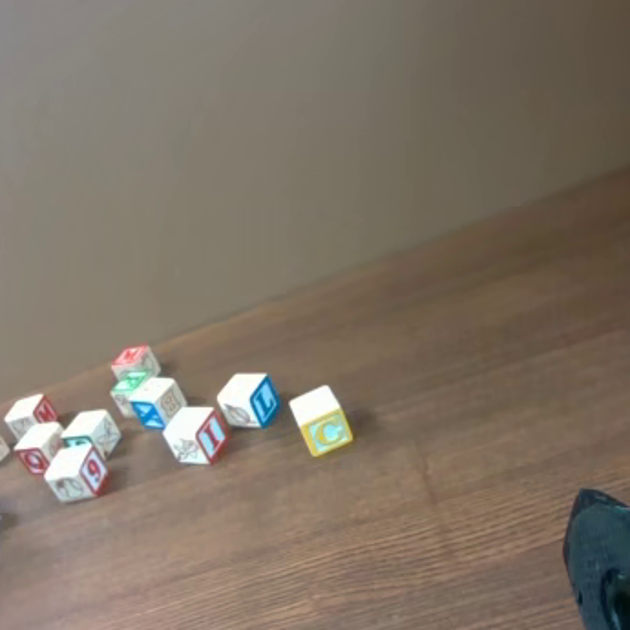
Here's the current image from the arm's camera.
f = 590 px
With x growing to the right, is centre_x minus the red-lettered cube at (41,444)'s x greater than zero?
yes

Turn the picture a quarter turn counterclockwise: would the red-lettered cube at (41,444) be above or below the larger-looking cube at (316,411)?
below

